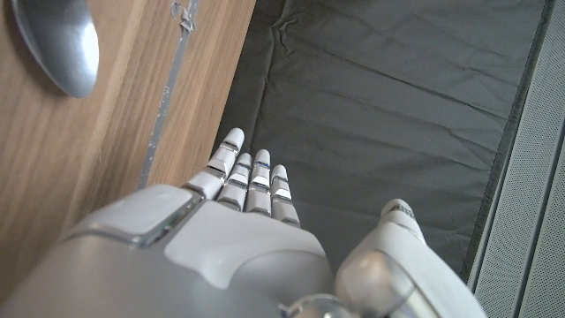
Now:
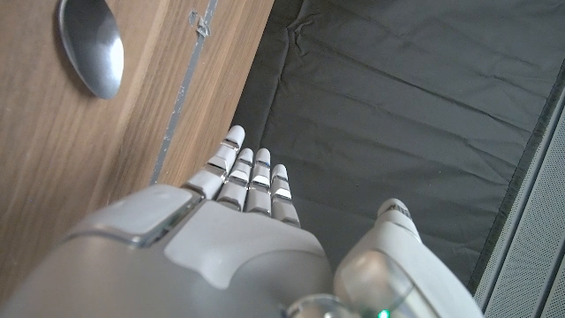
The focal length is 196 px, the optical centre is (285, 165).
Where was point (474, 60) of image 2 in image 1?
[452, 53]
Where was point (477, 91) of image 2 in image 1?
[456, 83]
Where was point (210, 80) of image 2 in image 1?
[196, 81]
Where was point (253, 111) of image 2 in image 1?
[241, 114]
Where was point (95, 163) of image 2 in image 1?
[68, 178]
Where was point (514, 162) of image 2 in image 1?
[494, 148]
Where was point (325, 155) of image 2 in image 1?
[318, 154]
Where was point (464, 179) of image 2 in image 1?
[451, 168]
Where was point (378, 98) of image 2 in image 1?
[366, 94]
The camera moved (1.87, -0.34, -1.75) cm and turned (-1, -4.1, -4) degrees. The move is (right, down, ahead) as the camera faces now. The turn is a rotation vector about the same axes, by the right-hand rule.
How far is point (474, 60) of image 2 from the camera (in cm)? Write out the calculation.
In image 1: (452, 53)
Lens distortion: small, but non-square pixels can throw off triangulation
Estimated depth ≈ 55.2 cm
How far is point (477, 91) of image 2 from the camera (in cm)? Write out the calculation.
In image 1: (456, 83)
Lens distortion: small
Corrected for the turn = (456, 83) rotated by (1, 4.1, 4) degrees = (490, 87)
Shift in x = 490 − 477 = 13 px
Pixels from centre = 490 − 285 = 205 px
Depth = (focal length × move right − pixels from centre × move ahead) ÷ shift = (196 × 1.87 − 205 × (-1.75)) ÷ 13 = (366.52 − (-358.75)) ÷ 13 = 725.27 ÷ 13 = 55.8 cm
